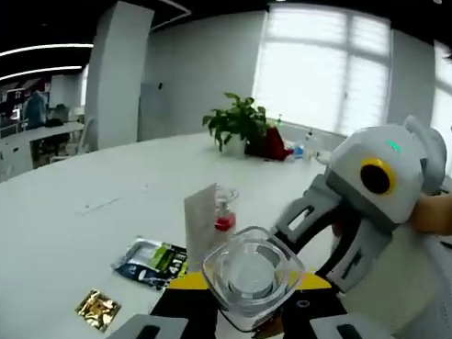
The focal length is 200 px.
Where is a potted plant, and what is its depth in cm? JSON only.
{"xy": [242, 122], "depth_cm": 98.6}
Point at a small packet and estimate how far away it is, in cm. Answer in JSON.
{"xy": [152, 263], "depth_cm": 31.0}
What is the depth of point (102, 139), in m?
2.150
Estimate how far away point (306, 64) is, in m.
2.057
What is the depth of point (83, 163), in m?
0.652
